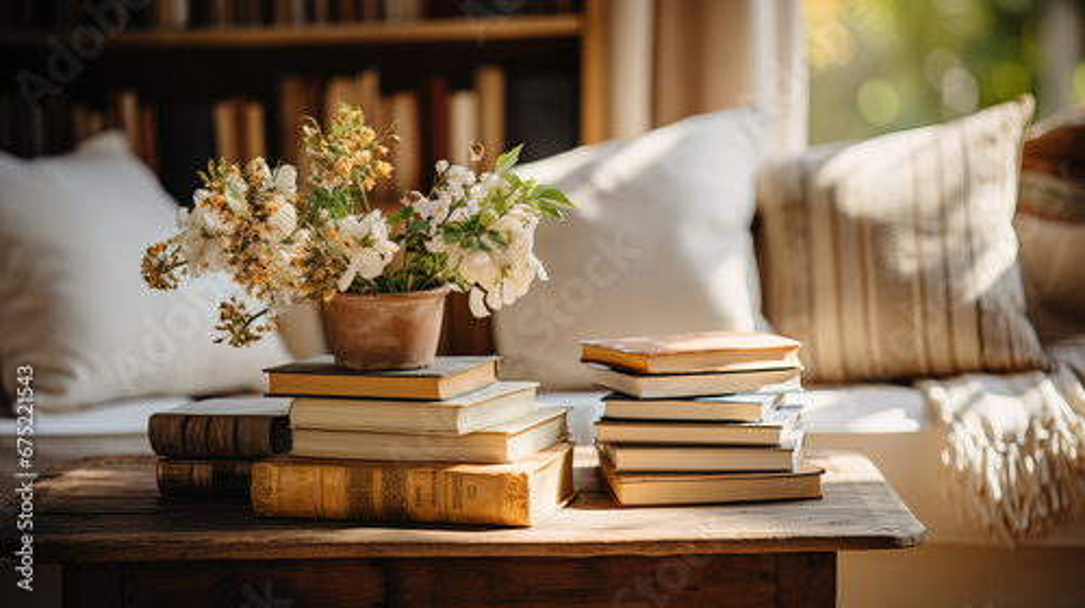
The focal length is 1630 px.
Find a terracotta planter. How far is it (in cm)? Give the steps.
Position in the image: (385, 328)
Edges: (328, 333), (439, 324)
Size in pixels = sqrt((439 - 328)^2 + (333 - 324)^2) = 111 px
True size ≈ 9.4 cm
Distance = focal length * true size / size in pixels = 1630 * 9.4 / 111 = 138.0 cm
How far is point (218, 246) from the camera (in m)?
1.343
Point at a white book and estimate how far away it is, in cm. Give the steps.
Position in the image: (439, 444)
Edges: (291, 450), (567, 435)
Size in pixels = sqrt((567 - 291)^2 + (450 - 435)^2) = 276 px
True size ≈ 23.1 cm
Distance = focal length * true size / size in pixels = 1630 * 23.1 / 276 = 136.4 cm
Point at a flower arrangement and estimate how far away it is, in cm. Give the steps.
Position in the image: (352, 231)
Edges: (148, 248), (569, 205)
Size in pixels = sqrt((569 - 148)^2 + (248 - 205)^2) = 423 px
True size ≈ 35.1 cm
Distance = focal length * true size / size in pixels = 1630 * 35.1 / 423 = 135.3 cm
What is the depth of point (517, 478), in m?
1.326
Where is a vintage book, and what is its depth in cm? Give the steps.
Position in the image: (417, 489)
Edges: (252, 491), (573, 487)
Size in pixels = sqrt((573 - 252)^2 + (491 - 487)^2) = 321 px
True size ≈ 26.6 cm
Distance = focal length * true size / size in pixels = 1630 * 26.6 / 321 = 135.1 cm
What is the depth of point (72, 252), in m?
1.895
